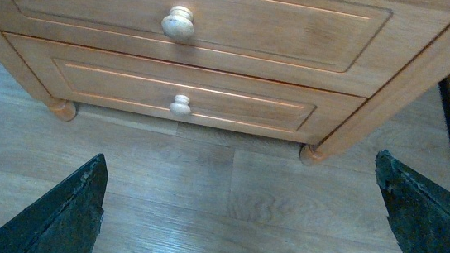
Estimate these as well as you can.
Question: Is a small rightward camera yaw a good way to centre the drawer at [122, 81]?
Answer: no

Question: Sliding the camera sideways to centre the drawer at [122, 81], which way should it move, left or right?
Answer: left

